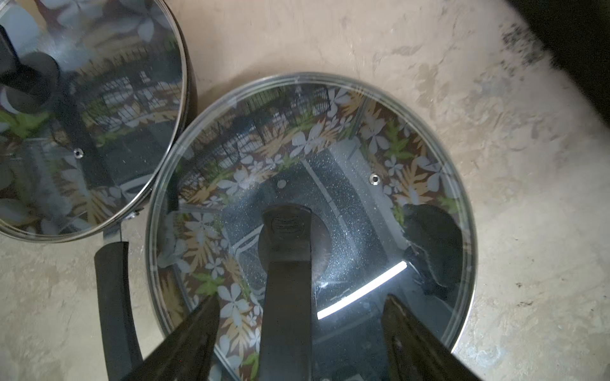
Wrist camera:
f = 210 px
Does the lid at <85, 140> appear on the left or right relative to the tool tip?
left
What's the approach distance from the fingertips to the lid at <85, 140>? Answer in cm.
17.7 cm
